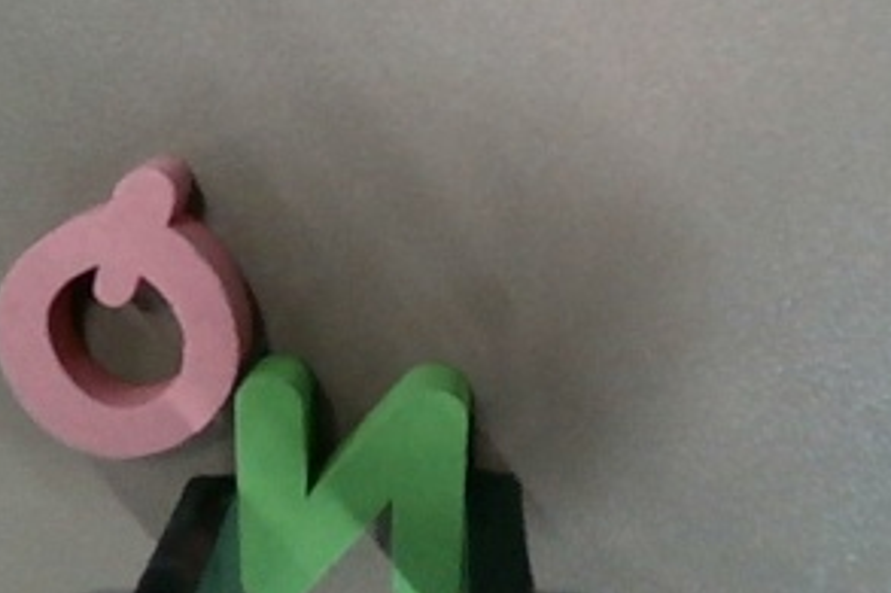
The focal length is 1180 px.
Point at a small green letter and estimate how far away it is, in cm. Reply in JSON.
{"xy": [402, 463], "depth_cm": 14.8}
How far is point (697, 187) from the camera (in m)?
0.148
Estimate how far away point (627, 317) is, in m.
0.151
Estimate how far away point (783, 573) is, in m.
0.155
